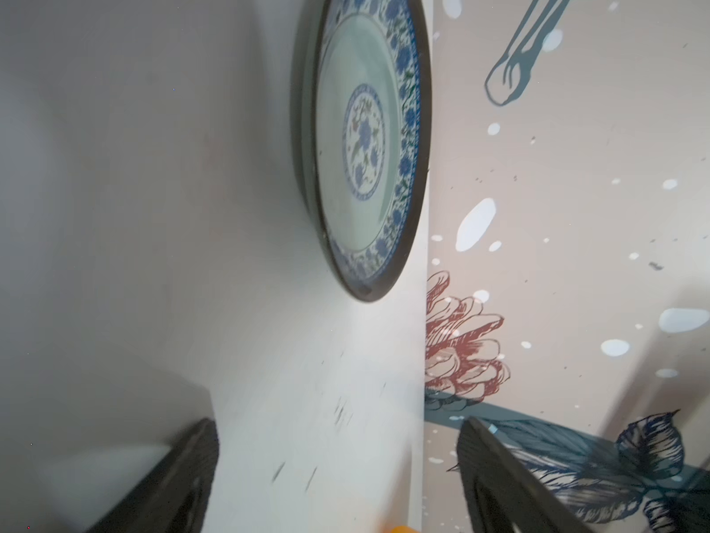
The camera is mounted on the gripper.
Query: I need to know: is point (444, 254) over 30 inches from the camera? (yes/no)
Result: no
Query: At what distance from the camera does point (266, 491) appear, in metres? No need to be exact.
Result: Looks like 0.13 metres.
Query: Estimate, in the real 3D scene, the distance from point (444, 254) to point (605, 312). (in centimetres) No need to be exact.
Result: approx 17 centimetres
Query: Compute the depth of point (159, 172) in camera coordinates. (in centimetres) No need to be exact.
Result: 7 centimetres, roughly.
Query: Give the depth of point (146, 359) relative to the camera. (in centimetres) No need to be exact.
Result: I'd estimate 7 centimetres.
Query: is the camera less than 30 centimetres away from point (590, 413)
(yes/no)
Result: no
